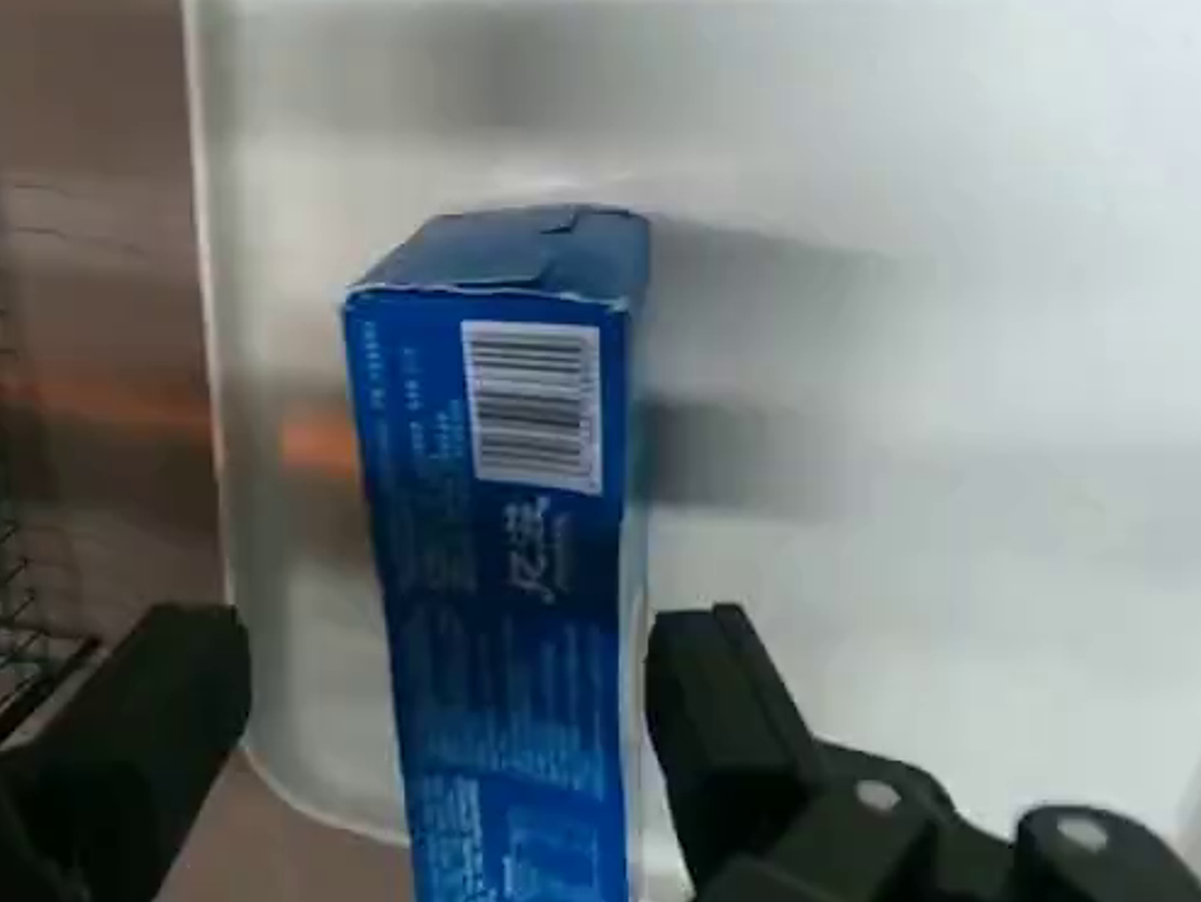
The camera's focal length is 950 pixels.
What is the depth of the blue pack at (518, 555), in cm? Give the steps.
Real size ≈ 5.2 cm
Edges: (376, 555), (624, 555)
Size in the image = 624 - 376 = 248 px
Distance from the camera = focal length · real size / size in the image = 950 · 5.2 / 248 = 19.9 cm
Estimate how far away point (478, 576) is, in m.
0.19
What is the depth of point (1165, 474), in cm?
20.5
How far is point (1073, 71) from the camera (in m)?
0.18
